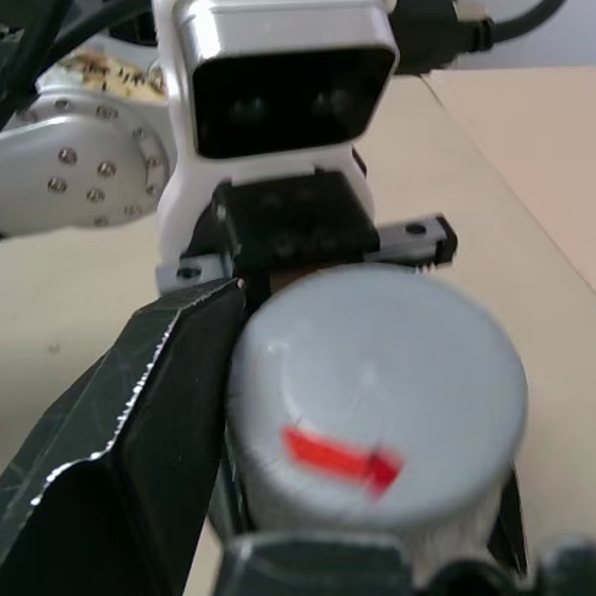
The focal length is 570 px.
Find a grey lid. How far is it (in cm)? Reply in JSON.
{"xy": [367, 358], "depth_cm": 9.0}
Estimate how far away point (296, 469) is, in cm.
7.7
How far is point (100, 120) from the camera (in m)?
0.187
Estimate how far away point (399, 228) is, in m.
0.148
